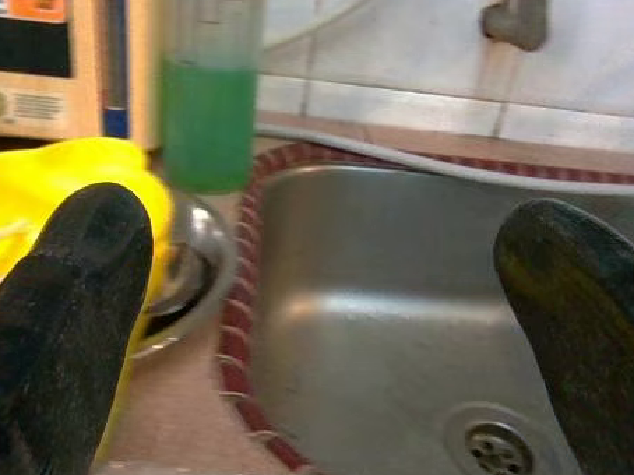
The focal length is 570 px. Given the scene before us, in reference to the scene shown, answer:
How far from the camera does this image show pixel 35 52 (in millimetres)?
317

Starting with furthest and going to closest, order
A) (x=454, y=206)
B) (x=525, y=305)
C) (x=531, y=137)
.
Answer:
(x=531, y=137) → (x=454, y=206) → (x=525, y=305)

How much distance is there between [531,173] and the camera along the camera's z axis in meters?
0.488

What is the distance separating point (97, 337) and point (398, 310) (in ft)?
1.540

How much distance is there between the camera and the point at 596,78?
0.536m

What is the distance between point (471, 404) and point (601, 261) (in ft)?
1.381

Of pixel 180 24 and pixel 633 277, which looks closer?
pixel 633 277

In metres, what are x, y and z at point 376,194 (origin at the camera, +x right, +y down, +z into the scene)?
(0.050, -0.037, 0.480)

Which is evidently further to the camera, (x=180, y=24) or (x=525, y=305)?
(x=180, y=24)

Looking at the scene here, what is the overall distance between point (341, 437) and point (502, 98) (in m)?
0.342

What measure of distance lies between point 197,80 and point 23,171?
4.69 inches

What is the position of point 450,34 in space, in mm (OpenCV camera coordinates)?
(121, -185, 504)

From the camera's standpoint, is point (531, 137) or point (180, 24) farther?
point (531, 137)

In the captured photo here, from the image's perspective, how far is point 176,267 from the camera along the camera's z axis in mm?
246

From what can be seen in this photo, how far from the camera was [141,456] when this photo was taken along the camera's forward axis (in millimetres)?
191

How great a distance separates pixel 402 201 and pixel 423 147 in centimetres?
5.8

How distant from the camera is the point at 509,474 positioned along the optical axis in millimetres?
424

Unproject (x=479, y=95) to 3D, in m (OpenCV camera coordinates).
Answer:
(0.154, -0.136, 0.535)

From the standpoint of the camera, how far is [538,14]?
43.4 cm

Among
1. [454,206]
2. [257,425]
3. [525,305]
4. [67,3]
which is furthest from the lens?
[454,206]

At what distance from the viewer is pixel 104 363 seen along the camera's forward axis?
0.079 meters

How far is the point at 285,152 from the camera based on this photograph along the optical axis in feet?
1.490

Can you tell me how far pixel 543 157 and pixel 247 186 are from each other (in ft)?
0.965
